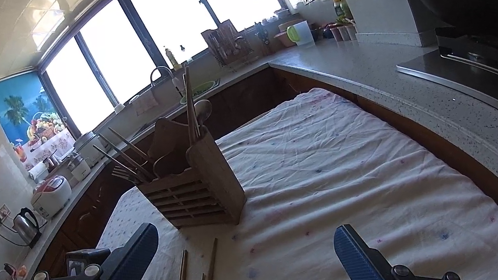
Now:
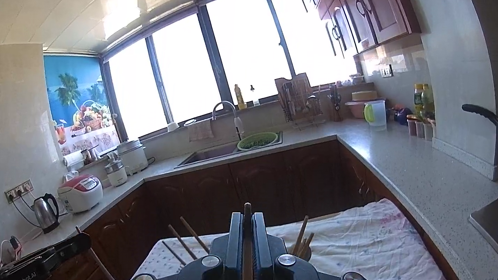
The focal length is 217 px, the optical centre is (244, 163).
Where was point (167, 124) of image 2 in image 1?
[113, 108]
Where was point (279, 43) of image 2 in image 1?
[200, 1]
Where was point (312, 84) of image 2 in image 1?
[238, 29]
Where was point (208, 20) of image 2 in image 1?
[129, 0]
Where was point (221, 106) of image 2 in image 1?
[158, 73]
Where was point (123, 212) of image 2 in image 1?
[93, 199]
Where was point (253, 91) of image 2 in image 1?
[184, 51]
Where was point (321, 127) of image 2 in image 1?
[255, 63]
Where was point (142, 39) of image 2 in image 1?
[72, 38]
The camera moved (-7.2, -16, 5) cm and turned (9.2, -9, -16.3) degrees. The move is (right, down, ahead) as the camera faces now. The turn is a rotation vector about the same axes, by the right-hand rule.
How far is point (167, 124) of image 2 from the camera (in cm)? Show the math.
Match in image 1: (113, 108)
Lens distortion: too large to triangulate
Depth by eye: about 215.1 cm
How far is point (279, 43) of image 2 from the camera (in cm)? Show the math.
Match in image 1: (200, 1)
Lens distortion: too large to triangulate
Depth by eye: about 175.0 cm
